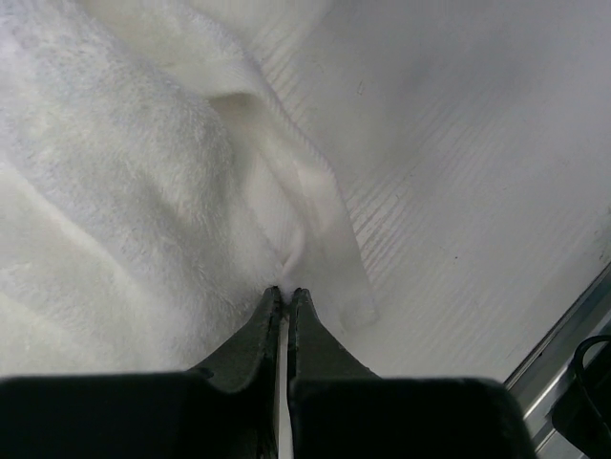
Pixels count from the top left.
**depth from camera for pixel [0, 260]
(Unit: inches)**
6 in

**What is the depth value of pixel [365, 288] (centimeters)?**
17 cm

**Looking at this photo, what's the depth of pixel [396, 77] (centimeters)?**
16 cm

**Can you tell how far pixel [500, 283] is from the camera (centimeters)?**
18 cm

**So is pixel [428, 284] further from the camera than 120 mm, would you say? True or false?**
true

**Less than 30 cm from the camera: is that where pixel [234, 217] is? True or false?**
true

